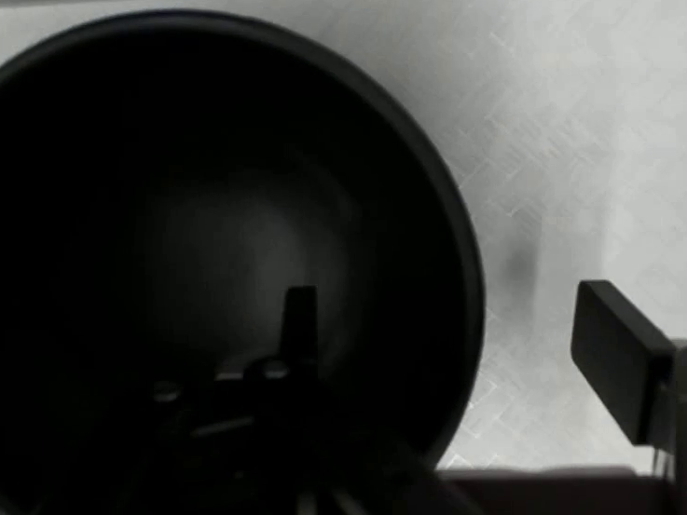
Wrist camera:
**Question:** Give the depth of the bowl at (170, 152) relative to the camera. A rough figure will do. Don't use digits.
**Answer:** Nineteen centimetres

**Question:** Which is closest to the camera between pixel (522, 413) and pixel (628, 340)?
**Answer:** Pixel (628, 340)

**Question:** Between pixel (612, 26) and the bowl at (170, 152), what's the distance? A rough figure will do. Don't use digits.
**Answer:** Thirteen centimetres

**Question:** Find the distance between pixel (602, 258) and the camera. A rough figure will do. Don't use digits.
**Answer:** Twenty centimetres

